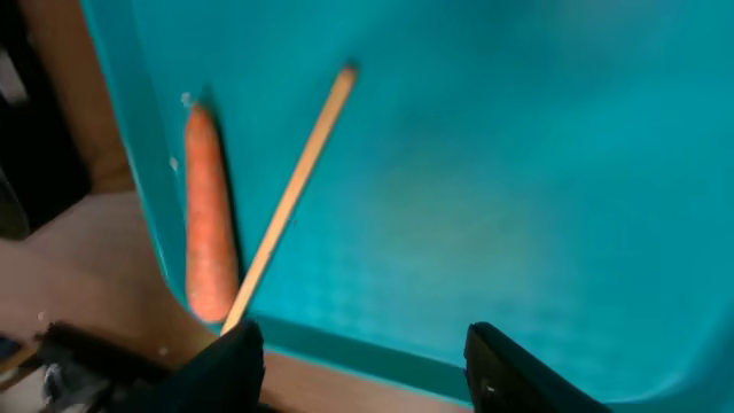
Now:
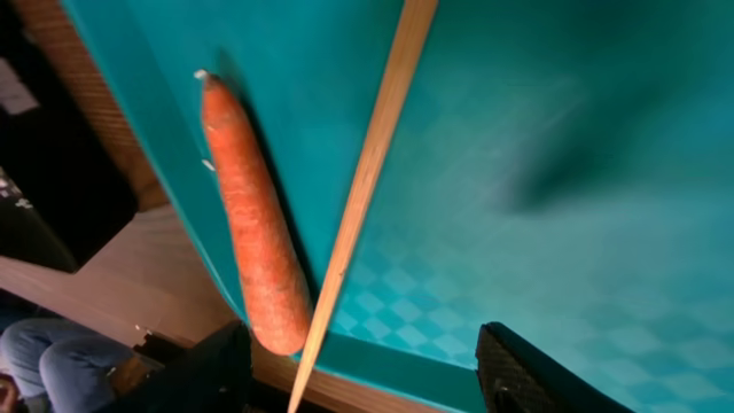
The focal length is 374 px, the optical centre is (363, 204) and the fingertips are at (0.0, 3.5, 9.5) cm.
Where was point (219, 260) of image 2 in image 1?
[166, 241]
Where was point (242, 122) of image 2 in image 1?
[213, 137]
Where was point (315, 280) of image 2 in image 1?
[245, 263]
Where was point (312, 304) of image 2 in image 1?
[239, 281]
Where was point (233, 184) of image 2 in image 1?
[199, 181]
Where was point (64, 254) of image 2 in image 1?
[23, 218]
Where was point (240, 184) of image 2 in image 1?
[204, 181]
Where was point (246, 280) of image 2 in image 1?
[192, 254]
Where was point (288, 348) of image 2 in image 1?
[215, 313]
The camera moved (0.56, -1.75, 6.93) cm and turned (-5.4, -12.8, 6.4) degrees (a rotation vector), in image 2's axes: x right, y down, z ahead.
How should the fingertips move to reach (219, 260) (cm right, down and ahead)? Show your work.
Same point in image 1: (166, 241)
Lens distortion: small
With the camera's turn undone = (166, 241) rotated by (5.4, 12.8, -6.4) degrees = (267, 219)
Parallax in x = 267 - 219 = 48 px
Pixels from centre = 267 - 363 = -96 px
Depth = (focal length × move right - pixels from centre × move ahead) / parallax = (374 × 0.56 - (-96) × 6.93) / 48 = (209.44 - (-665.28)) / 48 = 874.72 / 48 = 18.2 cm
Right of the camera = (x - centre x) × depth / focal length = (219 - 363) × 18.2 / 374 = -7.0 cm
Down from the camera = (y - centre y) × depth / focal length = (260 - 204) × 18.2 / 374 = 2.7 cm
Offset = (right, down, depth) - fingertips = (-7.0, 2.7, 18.2) - (0.0, 3.5, 9.5) = (-7.0, -0.8, 8.7) cm
Between the fingers? no
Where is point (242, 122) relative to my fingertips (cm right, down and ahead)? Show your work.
Same point in image 1: (213, 137)
Lens distortion: small
With the camera's turn undone = (213, 137) rotated by (5.4, 12.8, -6.4) degrees = (293, 117)
Parallax in x = 293 - 242 = 51 px
Pixels from centre = 293 - 363 = -70 px
Depth = (focal length × move right - pixels from centre × move ahead) / parallax = (374 × 0.56 - (-70) × 6.93) / 51 = (209.44 - (-485.1)) / 51 = 694.54 / 51 = 13.6 cm
Right of the camera = (x - centre x) × depth / focal length = (242 - 363) × 13.6 / 374 = -4.4 cm
Down from the camera = (y - centre y) × depth / focal length = (122 - 204) × 13.6 / 374 = -3.0 cm
Offset = (right, down, depth) - fingertips = (-4.4, -3.0, 13.6) - (0.0, 3.5, 9.5) = (-4.4, -6.5, 4.1) cm
Between the fingers? no
